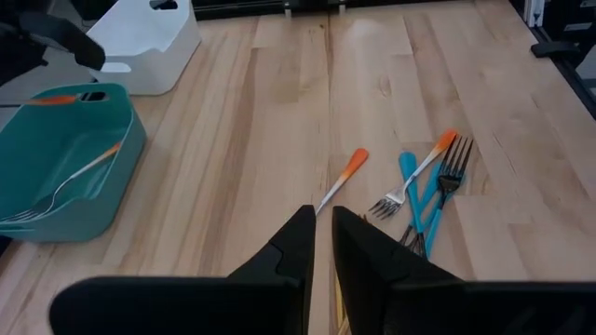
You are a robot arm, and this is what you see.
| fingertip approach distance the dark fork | 0.23 meters |
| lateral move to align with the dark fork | 0.17 meters right |
